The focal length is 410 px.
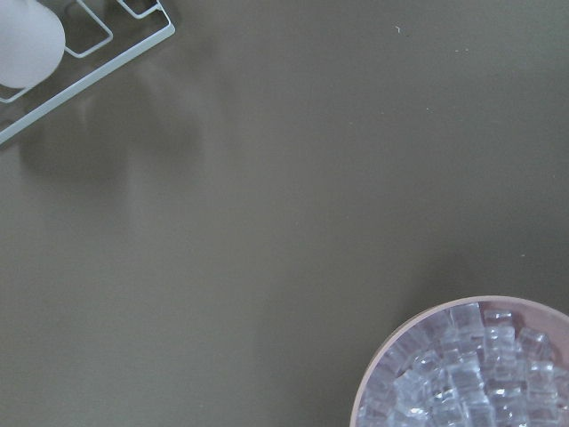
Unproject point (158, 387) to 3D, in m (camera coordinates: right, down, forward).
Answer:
(-0.119, 0.161, 0.389)

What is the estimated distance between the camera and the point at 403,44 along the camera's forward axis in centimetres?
40.5

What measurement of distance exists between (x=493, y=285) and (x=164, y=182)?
12.84 inches

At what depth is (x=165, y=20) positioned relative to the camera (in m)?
0.420

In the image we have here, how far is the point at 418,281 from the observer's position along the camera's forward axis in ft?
1.255

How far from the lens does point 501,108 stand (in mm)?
392

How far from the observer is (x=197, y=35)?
0.420m

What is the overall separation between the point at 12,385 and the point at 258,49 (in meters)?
0.408

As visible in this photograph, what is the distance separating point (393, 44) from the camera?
40.5 centimetres

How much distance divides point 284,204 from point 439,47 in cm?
21.4

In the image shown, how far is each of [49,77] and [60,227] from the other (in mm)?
154

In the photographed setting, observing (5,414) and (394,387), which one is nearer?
(394,387)

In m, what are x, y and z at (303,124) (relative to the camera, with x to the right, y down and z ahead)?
(0.018, -0.090, 0.404)

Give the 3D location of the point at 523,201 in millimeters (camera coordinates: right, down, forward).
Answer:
(221, -13, 383)

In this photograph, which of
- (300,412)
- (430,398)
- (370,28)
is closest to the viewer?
(430,398)

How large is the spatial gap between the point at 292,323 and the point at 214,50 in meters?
0.280

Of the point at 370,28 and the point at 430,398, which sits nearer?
the point at 430,398

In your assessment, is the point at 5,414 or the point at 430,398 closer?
the point at 430,398

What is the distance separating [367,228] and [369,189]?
0.120ft

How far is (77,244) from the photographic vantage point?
40.8cm

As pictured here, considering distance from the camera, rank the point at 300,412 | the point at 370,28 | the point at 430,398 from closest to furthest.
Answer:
the point at 430,398 < the point at 300,412 < the point at 370,28

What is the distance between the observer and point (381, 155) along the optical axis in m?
0.396

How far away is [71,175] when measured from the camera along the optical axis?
1.361 ft
